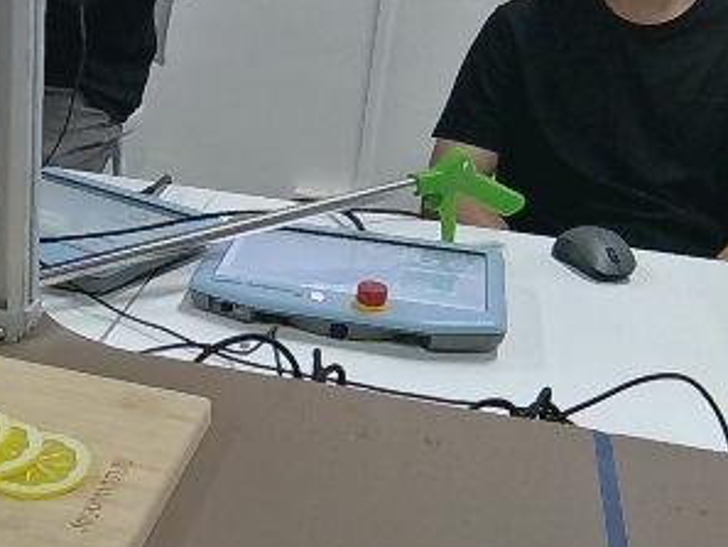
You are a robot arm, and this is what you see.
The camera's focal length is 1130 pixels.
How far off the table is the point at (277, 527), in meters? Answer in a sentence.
It's 0.00m up.

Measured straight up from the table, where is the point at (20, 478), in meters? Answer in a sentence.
Its height is 0.02m.

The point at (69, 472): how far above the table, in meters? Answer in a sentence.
It's 0.02m up.

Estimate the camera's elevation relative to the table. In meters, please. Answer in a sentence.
It's 0.34m up.

